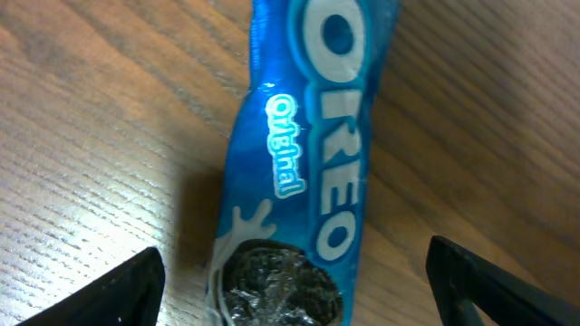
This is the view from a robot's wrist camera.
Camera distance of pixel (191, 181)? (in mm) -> I'd estimate 113 mm.
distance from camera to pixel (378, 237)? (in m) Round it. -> Around 0.13 m.
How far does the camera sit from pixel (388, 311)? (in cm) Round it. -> Roughly 13 cm.
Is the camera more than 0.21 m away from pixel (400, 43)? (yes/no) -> no
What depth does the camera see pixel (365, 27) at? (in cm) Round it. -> Its depth is about 9 cm.
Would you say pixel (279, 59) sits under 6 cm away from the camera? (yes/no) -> no
